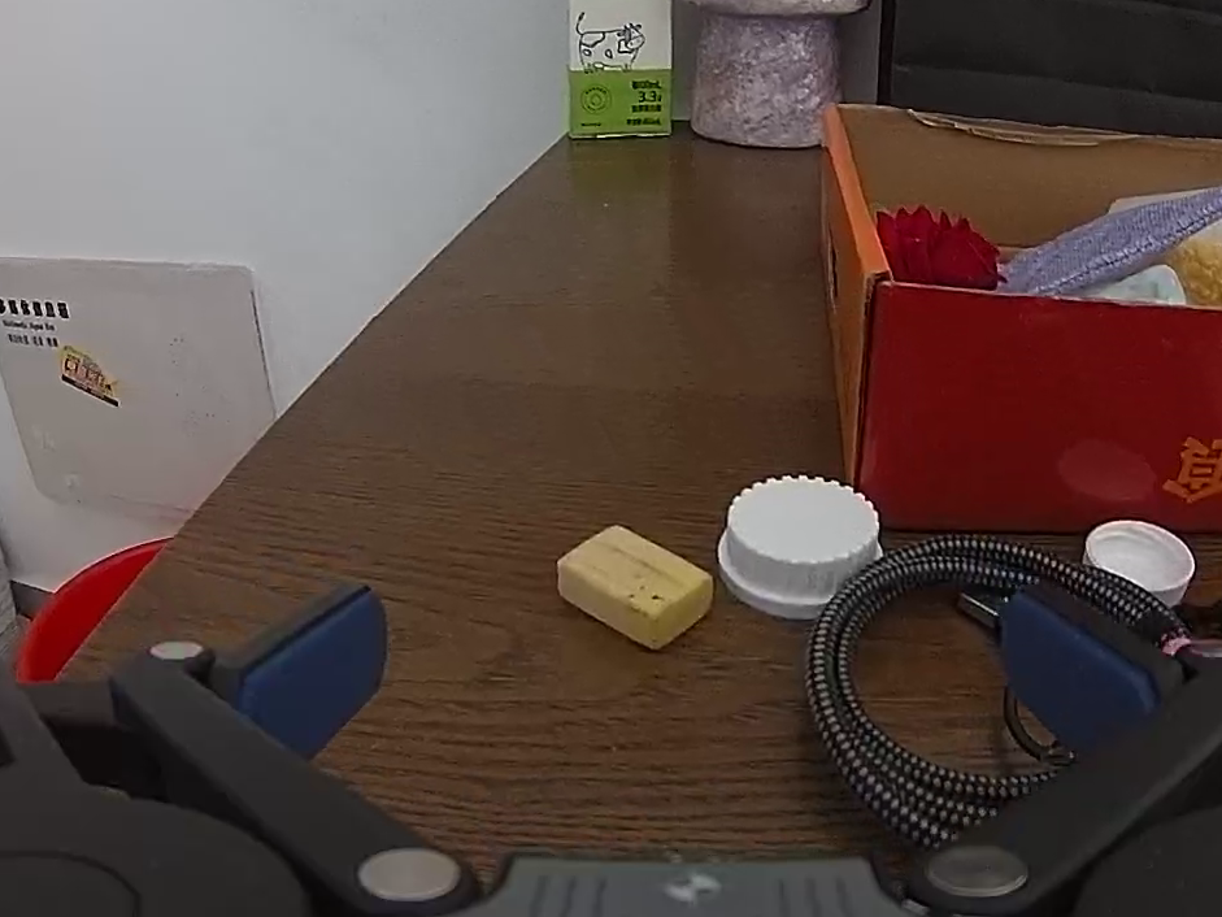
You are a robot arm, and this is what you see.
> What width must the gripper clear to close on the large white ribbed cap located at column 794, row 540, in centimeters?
~3.5 centimeters
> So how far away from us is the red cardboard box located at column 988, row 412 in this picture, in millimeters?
~235 millimeters
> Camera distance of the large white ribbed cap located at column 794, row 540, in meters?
~0.229 meters
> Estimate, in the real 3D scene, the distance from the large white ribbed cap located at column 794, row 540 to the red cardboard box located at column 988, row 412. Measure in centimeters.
~5.8 centimeters
